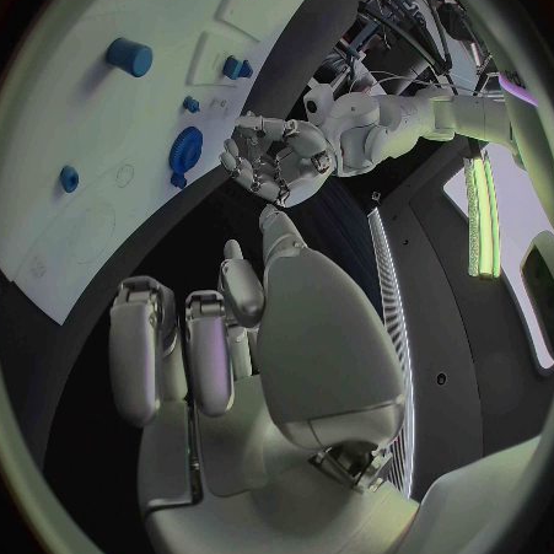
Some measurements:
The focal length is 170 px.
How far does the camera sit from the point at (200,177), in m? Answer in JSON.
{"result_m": 0.32}
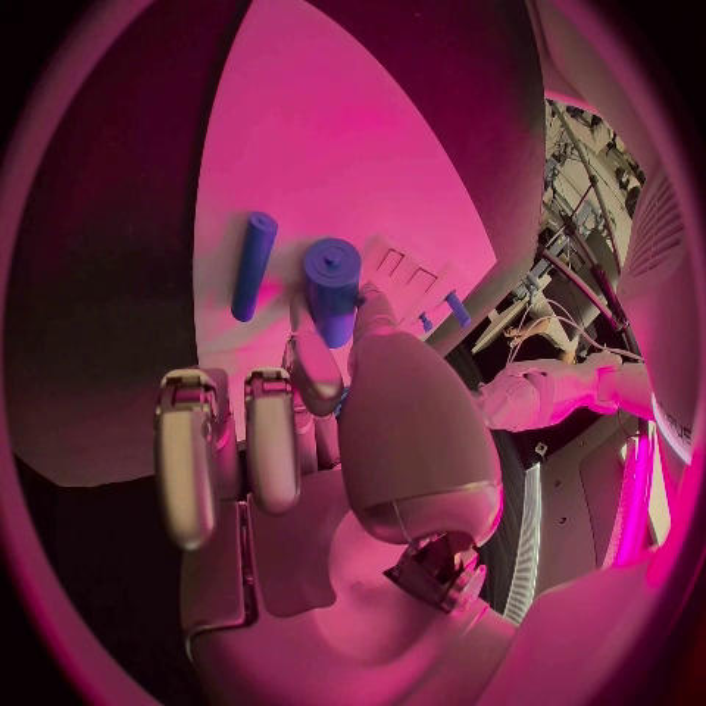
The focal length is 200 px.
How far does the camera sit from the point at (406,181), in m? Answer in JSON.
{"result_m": 0.10}
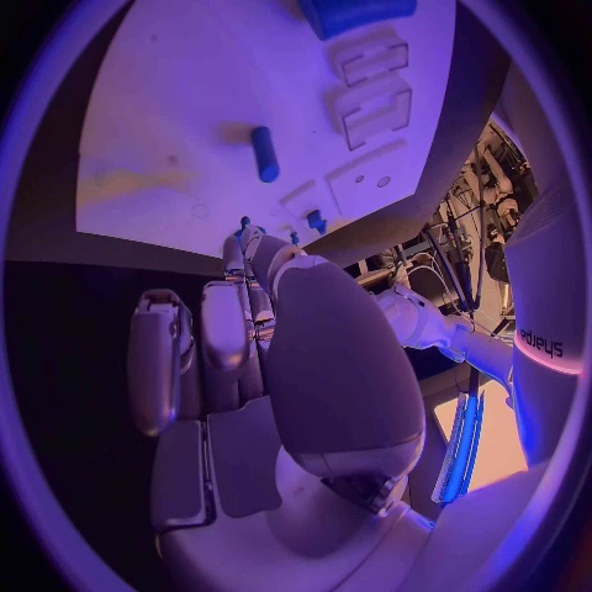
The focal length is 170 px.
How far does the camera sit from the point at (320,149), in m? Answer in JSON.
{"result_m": 0.15}
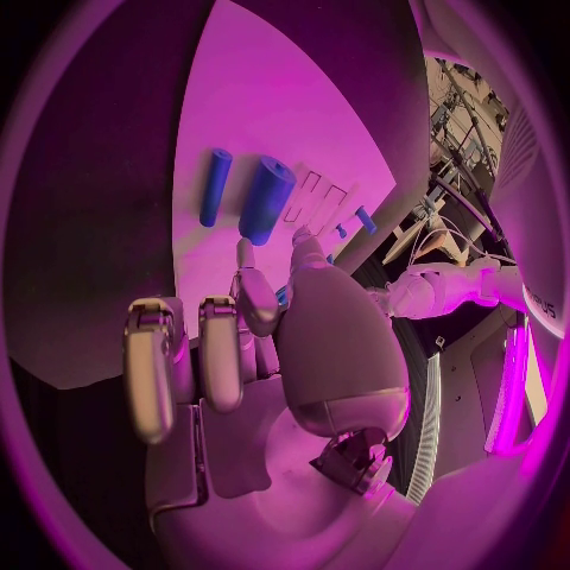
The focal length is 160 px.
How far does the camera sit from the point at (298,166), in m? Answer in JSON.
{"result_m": 0.14}
